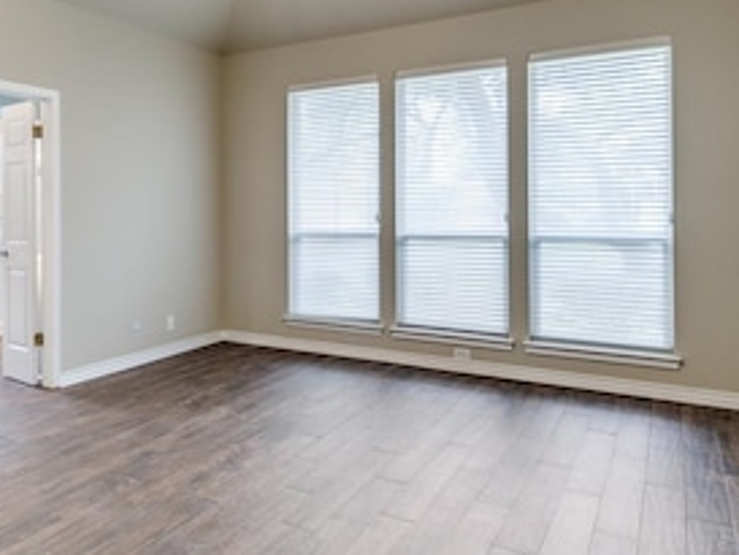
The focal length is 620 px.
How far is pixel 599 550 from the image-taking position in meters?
2.69

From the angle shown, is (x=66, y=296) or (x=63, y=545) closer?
(x=63, y=545)

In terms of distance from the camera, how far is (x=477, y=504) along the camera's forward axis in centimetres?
300

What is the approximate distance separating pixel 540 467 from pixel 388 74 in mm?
3357

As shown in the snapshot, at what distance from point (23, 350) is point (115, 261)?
99 cm

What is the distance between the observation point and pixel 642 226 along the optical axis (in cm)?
464

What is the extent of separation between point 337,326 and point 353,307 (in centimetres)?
23

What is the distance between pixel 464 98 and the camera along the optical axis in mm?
5051

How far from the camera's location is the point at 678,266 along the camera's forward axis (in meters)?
4.59

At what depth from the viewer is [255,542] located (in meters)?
2.55

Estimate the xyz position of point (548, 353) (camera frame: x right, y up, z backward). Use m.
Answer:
(1.26, -0.52, -4.95)

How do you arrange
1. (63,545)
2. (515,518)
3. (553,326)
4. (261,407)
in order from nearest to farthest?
(63,545) → (515,518) → (261,407) → (553,326)

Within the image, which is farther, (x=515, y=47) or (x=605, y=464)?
(x=515, y=47)

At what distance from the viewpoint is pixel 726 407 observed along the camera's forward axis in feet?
14.9

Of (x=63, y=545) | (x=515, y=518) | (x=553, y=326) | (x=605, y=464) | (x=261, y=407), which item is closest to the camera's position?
(x=63, y=545)

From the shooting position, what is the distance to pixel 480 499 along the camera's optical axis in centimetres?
306

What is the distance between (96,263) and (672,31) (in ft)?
15.0

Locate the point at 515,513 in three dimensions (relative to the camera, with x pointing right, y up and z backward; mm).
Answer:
(591, -998, -2950)

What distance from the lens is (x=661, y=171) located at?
179 inches

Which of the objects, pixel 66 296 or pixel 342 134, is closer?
pixel 66 296

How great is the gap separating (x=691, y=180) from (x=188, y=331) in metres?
4.30

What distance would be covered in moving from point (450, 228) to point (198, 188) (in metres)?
2.45

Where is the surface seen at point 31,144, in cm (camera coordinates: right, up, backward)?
(-265, 104, -436)
